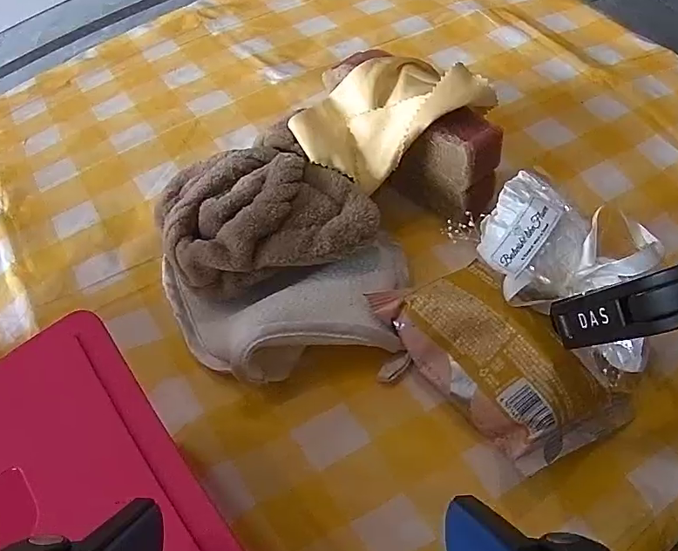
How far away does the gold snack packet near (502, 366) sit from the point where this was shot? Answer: About 282 mm
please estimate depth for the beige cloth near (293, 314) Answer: About 306 mm
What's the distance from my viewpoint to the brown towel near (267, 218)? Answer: About 316 mm
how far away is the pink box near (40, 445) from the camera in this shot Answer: About 185 mm
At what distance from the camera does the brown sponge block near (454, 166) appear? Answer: About 344 mm
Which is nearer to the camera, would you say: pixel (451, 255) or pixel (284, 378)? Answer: Pixel (284, 378)
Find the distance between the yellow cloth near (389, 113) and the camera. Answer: About 344 mm
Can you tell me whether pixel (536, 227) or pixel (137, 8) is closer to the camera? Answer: Pixel (536, 227)
